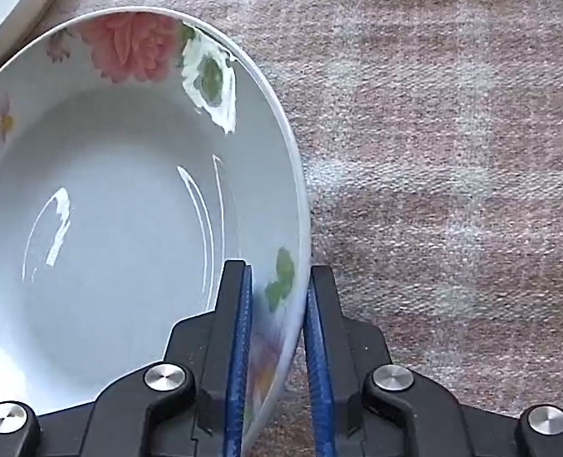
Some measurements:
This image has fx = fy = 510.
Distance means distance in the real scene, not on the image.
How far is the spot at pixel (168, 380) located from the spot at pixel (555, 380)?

0.122 meters

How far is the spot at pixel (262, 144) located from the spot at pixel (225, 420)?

0.079 meters

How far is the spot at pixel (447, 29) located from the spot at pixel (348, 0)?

0.042 meters

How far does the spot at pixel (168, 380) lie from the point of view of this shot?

0.080 meters

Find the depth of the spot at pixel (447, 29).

0.172 meters

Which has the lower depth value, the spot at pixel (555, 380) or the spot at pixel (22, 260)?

the spot at pixel (555, 380)

